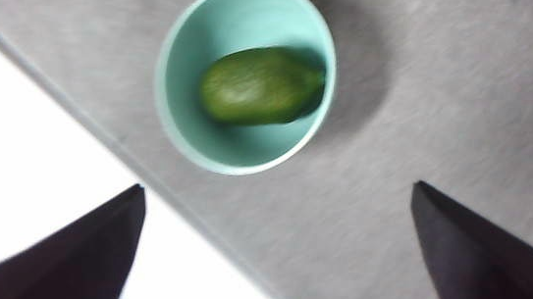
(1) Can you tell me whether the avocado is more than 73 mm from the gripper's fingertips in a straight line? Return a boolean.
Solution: true
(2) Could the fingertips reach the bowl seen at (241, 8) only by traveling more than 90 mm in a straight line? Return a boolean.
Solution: true
